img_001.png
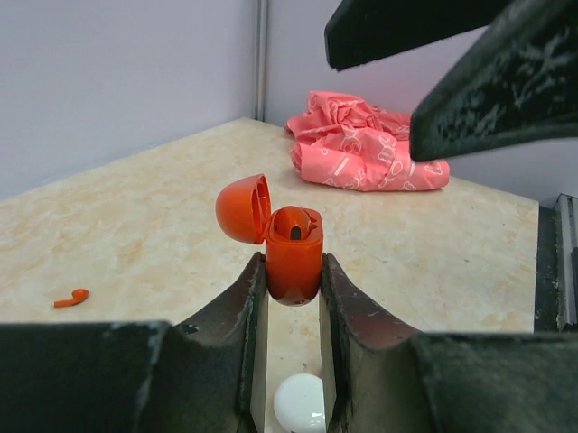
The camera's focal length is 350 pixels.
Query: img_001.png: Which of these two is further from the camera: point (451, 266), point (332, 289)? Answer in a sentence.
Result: Point (451, 266) is more distant.
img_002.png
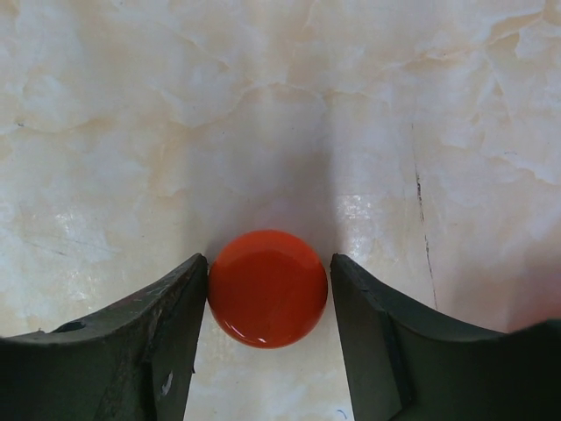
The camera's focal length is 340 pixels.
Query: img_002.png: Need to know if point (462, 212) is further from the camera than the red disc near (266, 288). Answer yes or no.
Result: Yes
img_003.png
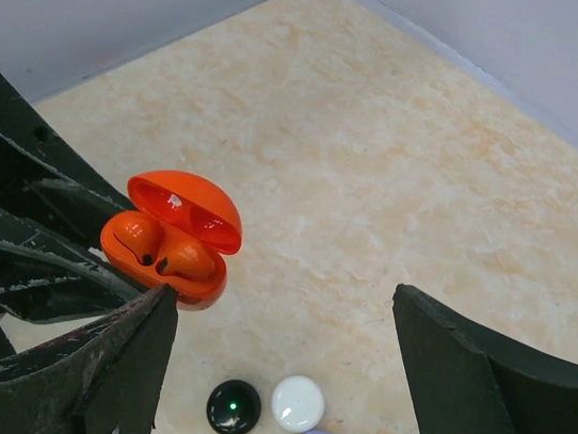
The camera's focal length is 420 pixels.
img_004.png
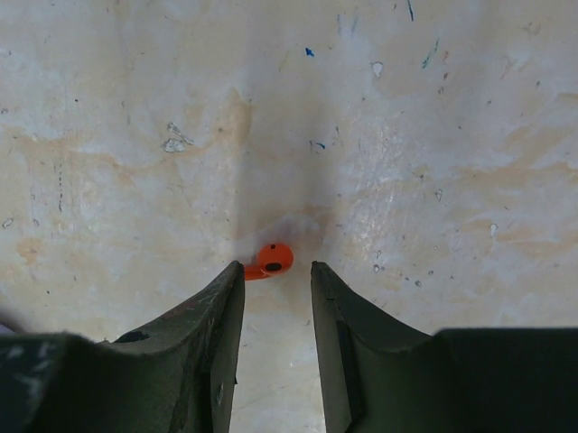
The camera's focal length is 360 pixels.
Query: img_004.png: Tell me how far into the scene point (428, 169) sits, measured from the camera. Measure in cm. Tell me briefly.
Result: About 14.3 centimeters from the camera.
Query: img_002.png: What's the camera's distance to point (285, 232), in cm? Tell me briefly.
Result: 13.8 centimeters from the camera.
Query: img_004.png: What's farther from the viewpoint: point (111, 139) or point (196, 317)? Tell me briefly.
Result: Point (111, 139), I'd say.
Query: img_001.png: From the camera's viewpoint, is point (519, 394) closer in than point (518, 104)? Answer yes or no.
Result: Yes
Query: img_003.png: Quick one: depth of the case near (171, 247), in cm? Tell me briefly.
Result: Depth: 14.9 centimeters.
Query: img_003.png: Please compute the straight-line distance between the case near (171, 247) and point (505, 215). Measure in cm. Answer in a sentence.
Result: I'd say 48.5 centimeters.
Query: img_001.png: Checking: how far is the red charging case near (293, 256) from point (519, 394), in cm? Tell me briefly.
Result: Around 8.6 centimeters.
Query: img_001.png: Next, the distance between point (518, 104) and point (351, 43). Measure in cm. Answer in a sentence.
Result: It's about 5.6 centimeters.
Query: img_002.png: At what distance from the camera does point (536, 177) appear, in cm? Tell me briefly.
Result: Somewhere near 14.9 centimeters.
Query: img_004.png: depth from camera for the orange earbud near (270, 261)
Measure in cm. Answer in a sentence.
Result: I'd estimate 14.9 centimeters.
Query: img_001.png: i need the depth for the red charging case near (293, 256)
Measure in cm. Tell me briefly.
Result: Estimated at 11.5 centimeters.
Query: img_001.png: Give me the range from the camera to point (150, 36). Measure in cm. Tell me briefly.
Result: 64.2 centimeters, roughly.
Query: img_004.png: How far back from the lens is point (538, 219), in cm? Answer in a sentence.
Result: I'd estimate 14.9 centimeters.
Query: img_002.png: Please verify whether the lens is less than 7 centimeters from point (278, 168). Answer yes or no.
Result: No
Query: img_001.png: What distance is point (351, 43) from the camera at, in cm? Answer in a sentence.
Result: I'd estimate 10.5 centimeters.
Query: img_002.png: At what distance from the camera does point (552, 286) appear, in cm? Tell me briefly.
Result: Maybe 15.7 centimeters.
